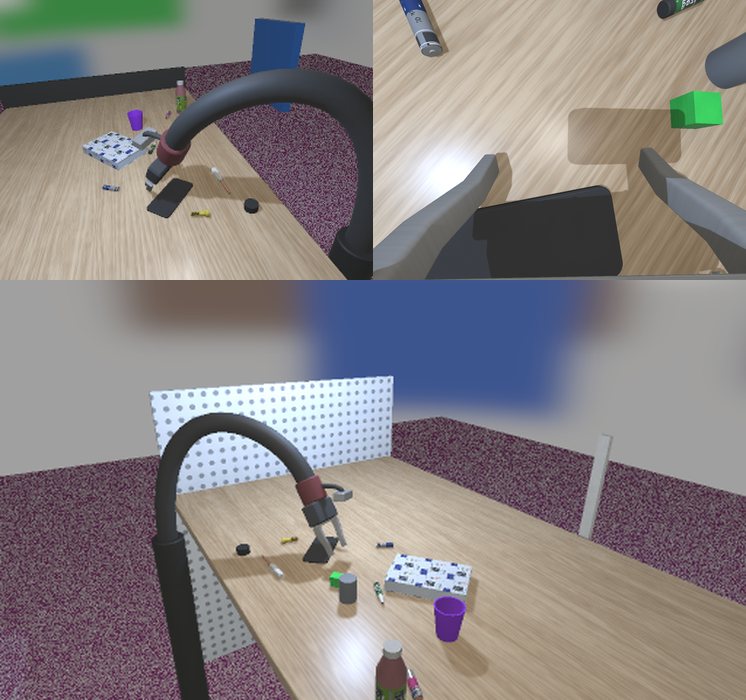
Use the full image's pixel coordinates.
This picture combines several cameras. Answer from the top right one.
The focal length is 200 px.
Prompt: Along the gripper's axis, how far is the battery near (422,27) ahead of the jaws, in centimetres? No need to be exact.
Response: 4 centimetres

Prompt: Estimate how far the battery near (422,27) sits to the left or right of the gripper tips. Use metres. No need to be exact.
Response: 0.10 metres to the left

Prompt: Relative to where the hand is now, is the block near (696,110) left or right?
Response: Right

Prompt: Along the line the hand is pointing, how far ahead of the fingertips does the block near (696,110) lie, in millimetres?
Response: 40 millimetres

